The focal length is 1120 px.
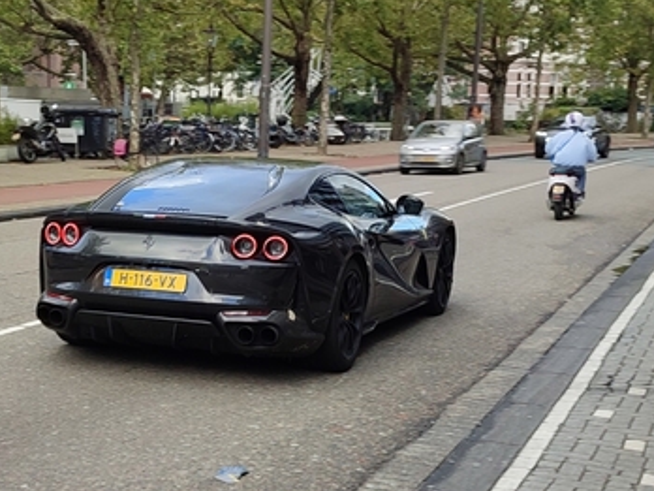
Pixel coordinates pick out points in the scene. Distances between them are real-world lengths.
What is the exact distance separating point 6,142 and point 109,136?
3.54m

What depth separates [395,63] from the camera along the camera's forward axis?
2056 inches

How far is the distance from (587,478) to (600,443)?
1.99ft

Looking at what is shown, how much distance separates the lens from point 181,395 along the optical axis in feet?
21.1

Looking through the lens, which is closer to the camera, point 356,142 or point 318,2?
point 318,2

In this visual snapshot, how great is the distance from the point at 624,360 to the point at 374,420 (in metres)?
2.28

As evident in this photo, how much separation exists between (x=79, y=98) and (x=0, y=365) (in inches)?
1401

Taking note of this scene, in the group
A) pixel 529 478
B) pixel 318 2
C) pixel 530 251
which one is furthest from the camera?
pixel 318 2

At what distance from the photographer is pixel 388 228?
26.7 feet

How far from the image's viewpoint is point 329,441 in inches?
225

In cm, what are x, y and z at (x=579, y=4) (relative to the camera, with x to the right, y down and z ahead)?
(1105, -1057, 5003)

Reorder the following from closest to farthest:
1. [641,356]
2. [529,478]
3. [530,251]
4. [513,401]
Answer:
[529,478] < [513,401] < [641,356] < [530,251]

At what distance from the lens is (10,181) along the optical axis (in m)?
24.6

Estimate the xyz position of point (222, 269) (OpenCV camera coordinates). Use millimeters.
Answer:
(-617, 145, 6578)

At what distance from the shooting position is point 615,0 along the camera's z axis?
169ft

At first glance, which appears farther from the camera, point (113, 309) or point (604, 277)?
point (604, 277)

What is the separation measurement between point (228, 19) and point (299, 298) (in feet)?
123

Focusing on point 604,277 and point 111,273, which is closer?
point 111,273

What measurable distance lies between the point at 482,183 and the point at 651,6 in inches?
1383

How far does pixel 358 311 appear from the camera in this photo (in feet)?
24.3

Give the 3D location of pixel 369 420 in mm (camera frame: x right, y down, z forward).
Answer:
(229, 957, 6161)

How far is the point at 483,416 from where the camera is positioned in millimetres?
6172

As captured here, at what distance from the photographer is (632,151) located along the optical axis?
174 ft
